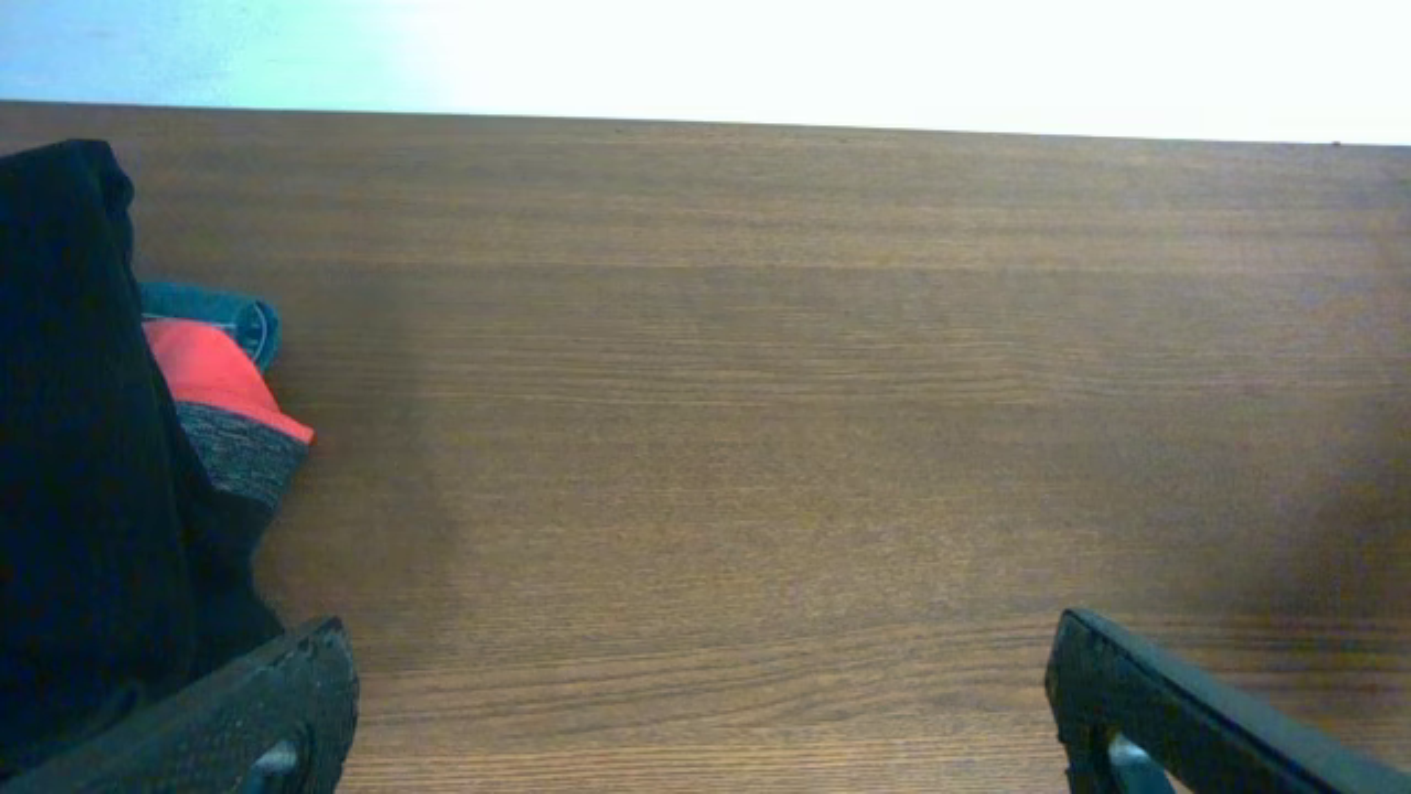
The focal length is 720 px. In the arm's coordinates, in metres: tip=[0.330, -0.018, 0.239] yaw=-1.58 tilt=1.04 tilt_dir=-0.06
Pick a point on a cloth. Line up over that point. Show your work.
Cloth: at (135, 607)
Going straight down, the gripper lands: below the image
Gap right in the image ≈ -0.173 m
Gap up in the image ≈ 0.044 m
Image right, in the arm's axes = (cos(yaw), sin(yaw)) = (cos(-1.58), sin(-1.58)) = (-0.009, -1.000)
Image up, in the arm's axes = (-sin(yaw), cos(yaw)) = (1.000, -0.009)
Move = gap right × image right + gap up × image up = -0.173 × (-0.009, -1.000) + 0.044 × (1.000, -0.009) = (0.046, 0.173) m
Target = tip + move = (0.330, -0.018) + (0.046, 0.173) = (0.376, 0.155) m
Distance to move = √(0.046² + 0.173²) = 0.179 m
Lined up before moving (within 0.02 m)? 0.179 ≥ 0.02, so no
